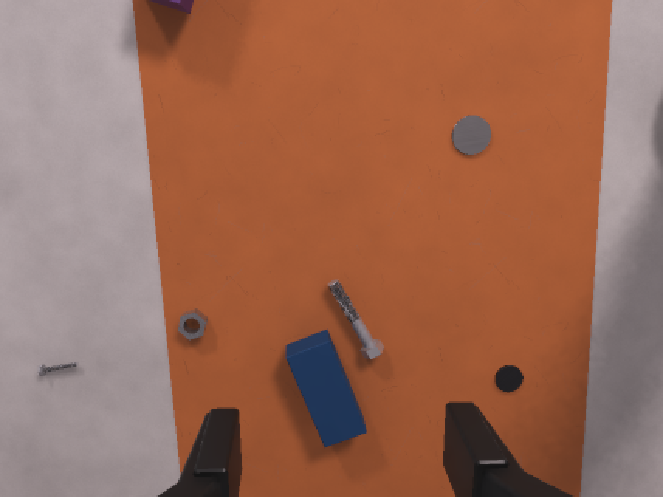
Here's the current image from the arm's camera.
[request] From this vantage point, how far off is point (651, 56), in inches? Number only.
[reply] 13.6
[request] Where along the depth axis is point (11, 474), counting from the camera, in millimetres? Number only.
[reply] 380
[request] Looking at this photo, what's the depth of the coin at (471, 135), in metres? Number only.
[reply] 0.345
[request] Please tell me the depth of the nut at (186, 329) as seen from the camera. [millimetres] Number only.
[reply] 358
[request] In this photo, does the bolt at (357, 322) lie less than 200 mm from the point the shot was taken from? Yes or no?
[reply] No.
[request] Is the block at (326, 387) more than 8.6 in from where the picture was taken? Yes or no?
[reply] Yes.
